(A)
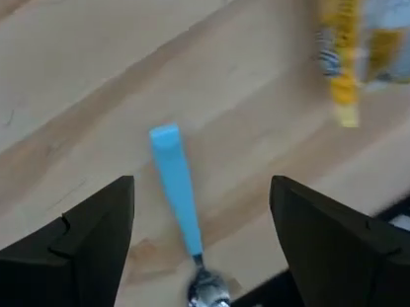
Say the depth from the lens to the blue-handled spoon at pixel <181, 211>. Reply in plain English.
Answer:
The blue-handled spoon at pixel <181, 211> sits about 0.178 m away.
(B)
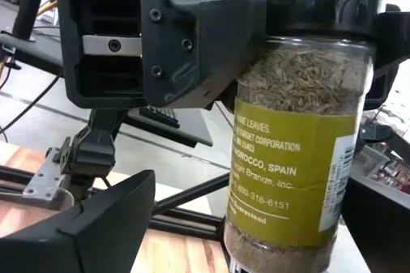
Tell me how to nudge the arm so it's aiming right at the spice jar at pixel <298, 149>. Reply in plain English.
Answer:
About 0.012 m right and 0.025 m up.
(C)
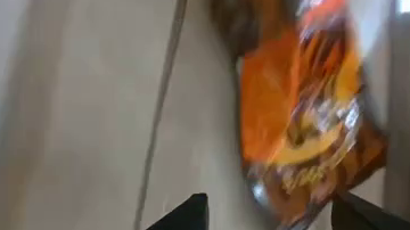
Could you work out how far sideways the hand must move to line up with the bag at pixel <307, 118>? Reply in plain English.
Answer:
For the bag at pixel <307, 118>: 0.015 m right.
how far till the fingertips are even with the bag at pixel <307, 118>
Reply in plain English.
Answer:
0.044 m ahead.
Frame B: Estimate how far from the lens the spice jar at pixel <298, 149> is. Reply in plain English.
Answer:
Approximately 0.076 m.
